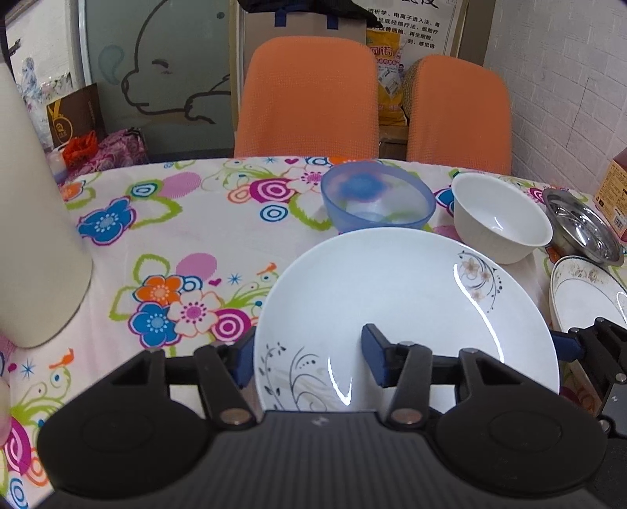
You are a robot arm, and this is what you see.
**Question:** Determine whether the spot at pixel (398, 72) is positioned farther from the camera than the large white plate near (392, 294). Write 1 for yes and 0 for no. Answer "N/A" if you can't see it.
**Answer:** 1

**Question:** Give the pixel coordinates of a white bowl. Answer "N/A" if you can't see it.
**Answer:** (498, 219)

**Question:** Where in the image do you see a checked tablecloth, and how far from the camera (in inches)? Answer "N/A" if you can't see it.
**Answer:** N/A

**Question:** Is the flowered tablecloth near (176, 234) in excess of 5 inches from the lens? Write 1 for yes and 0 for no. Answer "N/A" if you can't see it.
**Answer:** 1

